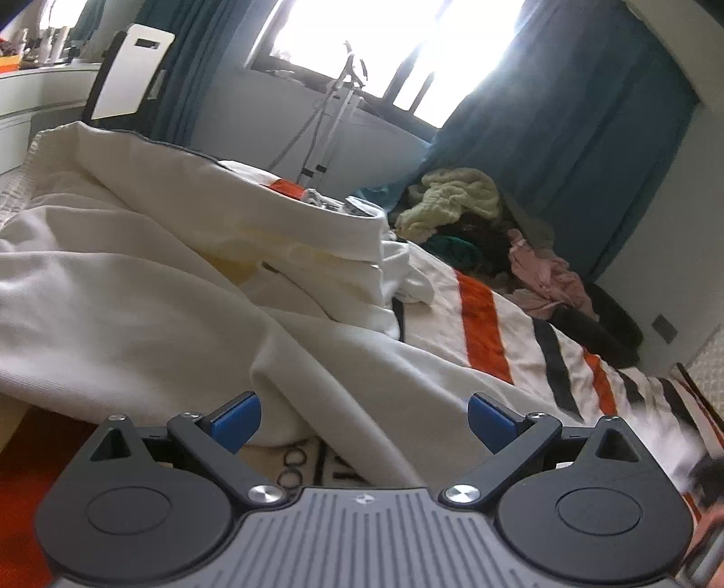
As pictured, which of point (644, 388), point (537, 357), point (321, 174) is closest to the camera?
point (537, 357)

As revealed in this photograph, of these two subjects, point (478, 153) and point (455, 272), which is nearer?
point (455, 272)

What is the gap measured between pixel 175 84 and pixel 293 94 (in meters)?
0.635

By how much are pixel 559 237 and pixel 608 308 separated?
0.527m

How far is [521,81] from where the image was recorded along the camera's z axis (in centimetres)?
126.0

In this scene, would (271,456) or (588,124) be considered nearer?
(271,456)

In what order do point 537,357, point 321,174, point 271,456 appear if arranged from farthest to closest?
1. point 321,174
2. point 537,357
3. point 271,456

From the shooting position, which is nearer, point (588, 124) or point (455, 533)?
point (455, 533)

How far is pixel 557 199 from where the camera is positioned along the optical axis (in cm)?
162.3

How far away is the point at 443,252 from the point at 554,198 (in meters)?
0.923

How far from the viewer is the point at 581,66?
3.800 feet

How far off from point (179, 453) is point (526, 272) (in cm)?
146.9

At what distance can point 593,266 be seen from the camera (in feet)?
6.067

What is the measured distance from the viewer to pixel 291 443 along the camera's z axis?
0.760 ft

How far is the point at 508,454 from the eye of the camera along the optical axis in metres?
0.076

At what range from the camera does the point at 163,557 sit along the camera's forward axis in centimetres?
3.7

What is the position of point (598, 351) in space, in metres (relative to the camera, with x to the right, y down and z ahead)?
(1.022, 0.154, 1.238)

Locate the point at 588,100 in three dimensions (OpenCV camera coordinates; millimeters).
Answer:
(1211, -1190, 1272)

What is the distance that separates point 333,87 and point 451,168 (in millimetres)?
692

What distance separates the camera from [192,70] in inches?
45.92

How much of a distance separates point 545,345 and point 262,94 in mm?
1657

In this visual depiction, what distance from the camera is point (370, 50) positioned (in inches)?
54.58

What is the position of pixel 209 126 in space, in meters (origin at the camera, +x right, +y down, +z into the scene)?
(-0.836, -1.003, 1.431)
